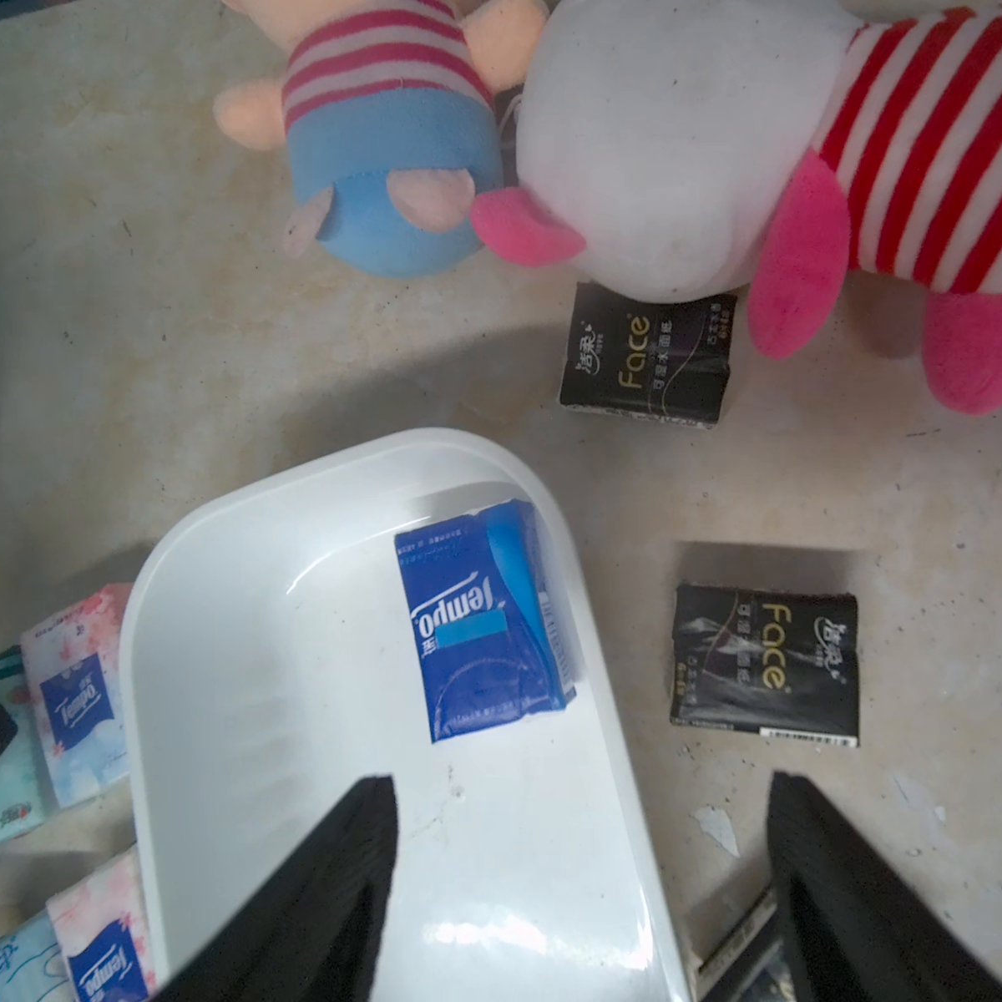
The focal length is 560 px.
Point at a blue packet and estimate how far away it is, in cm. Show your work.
Location: (492, 659)
Endpoints: (413, 634), (549, 603)
Apparent size = sqrt((549 - 413)**2 + (634 - 603)**2) = 139 px
True size ~ 5.1 cm
Depth = focal length * true size / apparent size = 560 * 5.1 / 139 = 20.5 cm
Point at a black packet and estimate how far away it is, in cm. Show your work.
Location: (648, 352)
Endpoints: (569, 339), (728, 362)
Apparent size = sqrt((728 - 569)**2 + (362 - 339)**2) = 161 px
True size ~ 6.0 cm
Depth = focal length * true size / apparent size = 560 * 6.0 / 161 = 20.9 cm
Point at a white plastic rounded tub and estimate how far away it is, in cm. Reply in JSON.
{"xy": [269, 655], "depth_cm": 24.2}
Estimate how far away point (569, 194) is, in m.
0.175
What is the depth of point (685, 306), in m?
0.208
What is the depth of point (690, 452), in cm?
22.7
